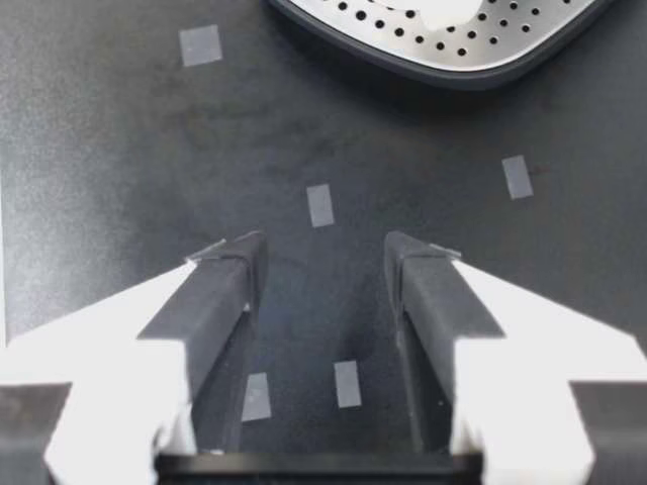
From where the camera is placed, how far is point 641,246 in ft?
0.916

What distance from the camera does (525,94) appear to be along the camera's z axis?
29.5 centimetres

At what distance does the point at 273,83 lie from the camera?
0.305 metres

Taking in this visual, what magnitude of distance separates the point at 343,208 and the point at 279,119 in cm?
5.2

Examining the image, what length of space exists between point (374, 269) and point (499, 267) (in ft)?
0.179

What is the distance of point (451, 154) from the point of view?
29.2 centimetres

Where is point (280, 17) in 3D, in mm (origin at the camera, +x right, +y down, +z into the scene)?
(-19, -113, 310)

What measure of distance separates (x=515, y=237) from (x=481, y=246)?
0.015m

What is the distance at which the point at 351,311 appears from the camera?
283 mm

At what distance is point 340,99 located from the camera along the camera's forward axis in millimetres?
301

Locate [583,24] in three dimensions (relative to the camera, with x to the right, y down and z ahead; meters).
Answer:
(0.113, -0.098, 0.277)

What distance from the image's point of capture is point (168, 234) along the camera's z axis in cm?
29.5

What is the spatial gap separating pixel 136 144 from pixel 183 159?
2.4 centimetres

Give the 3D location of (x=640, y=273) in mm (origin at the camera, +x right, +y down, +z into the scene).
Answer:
(138, 9, 277)

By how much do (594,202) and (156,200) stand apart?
198 mm

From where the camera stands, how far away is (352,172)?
11.58 inches

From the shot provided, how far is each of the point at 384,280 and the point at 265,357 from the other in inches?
2.45

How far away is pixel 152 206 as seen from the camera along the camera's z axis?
0.298 meters
